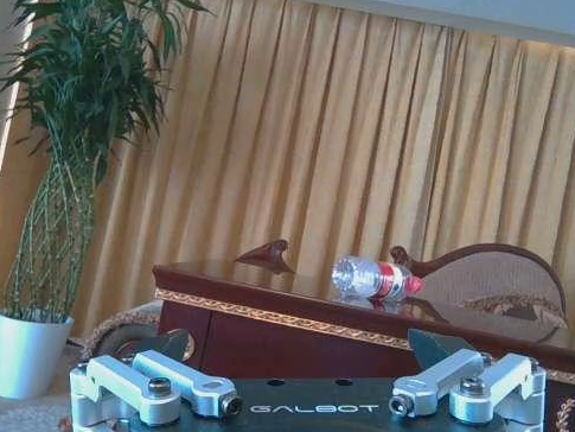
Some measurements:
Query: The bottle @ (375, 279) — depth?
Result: 0.75 meters
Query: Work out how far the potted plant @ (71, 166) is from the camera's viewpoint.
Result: 2.09 meters
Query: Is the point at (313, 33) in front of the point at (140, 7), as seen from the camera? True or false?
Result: false
